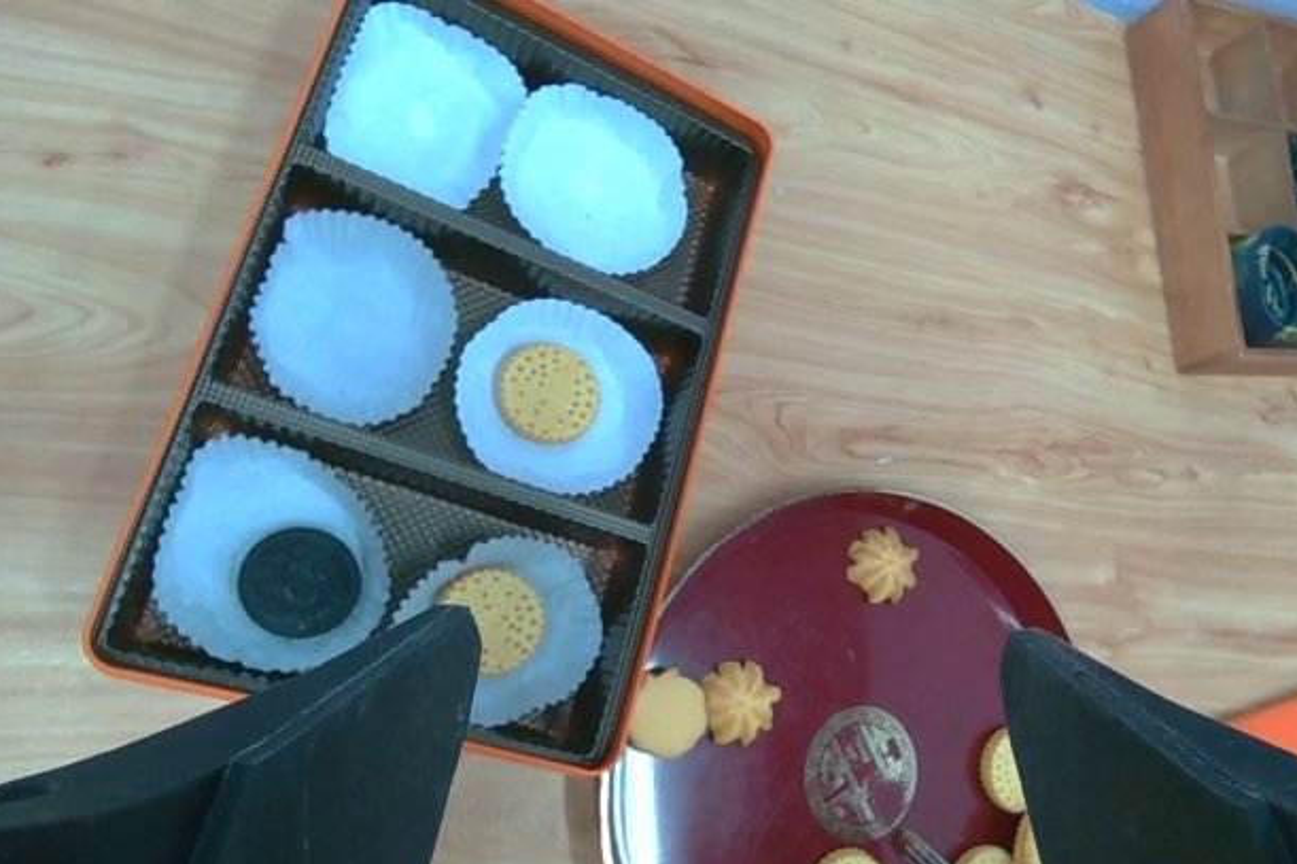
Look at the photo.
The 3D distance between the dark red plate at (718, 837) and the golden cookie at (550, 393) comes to 0.229 metres.
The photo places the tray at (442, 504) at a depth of 0.407 metres.
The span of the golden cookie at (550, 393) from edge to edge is 0.047 metres.
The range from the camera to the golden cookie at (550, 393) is 0.428 metres.
